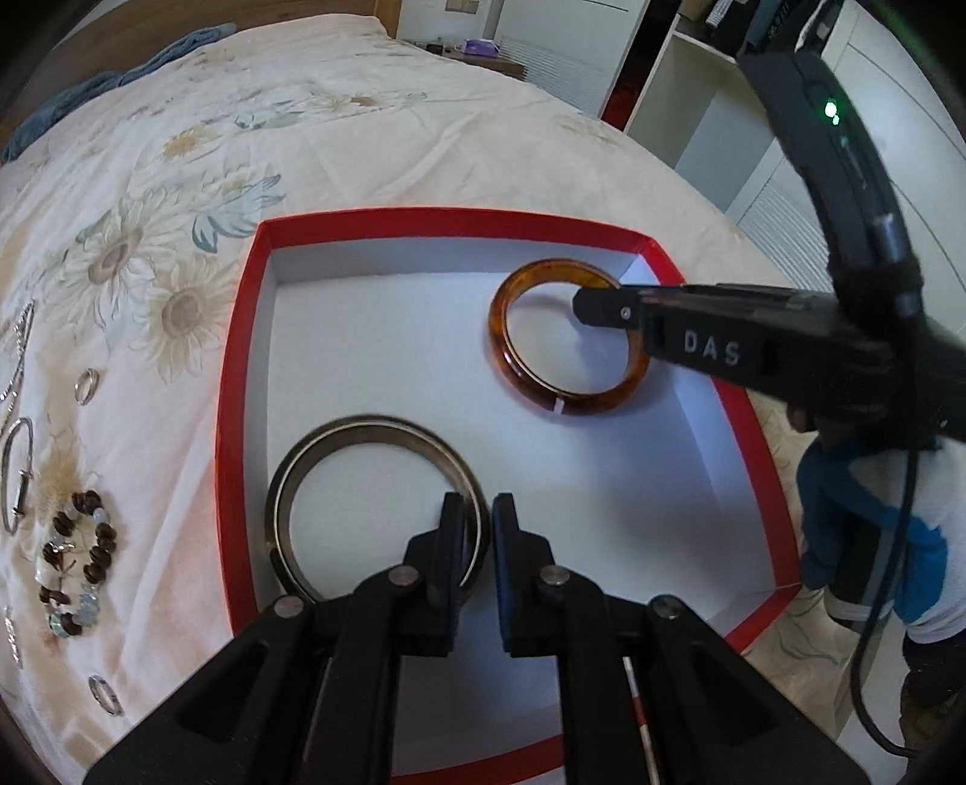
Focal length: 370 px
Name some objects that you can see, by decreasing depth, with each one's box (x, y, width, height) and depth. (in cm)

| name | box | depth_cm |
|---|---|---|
| red white box | [216, 208, 583, 577] | 14.9 |
| amber brown bangle | [488, 258, 162, 157] | 14.7 |
| silver ring | [266, 415, 224, 186] | 12.2 |

